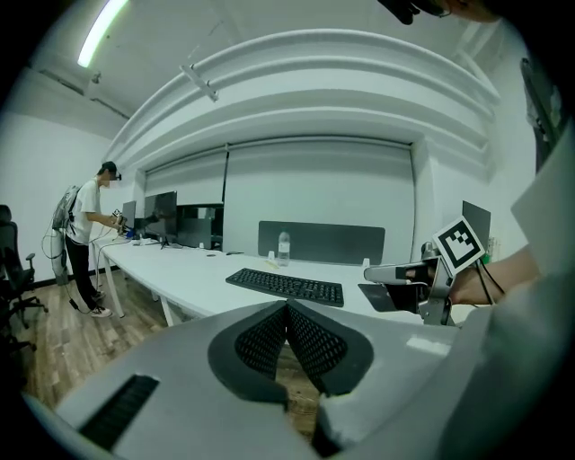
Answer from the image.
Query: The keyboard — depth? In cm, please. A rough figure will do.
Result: 48
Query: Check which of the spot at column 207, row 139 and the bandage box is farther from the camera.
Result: not in view
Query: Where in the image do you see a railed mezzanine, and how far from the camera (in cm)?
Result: not in view
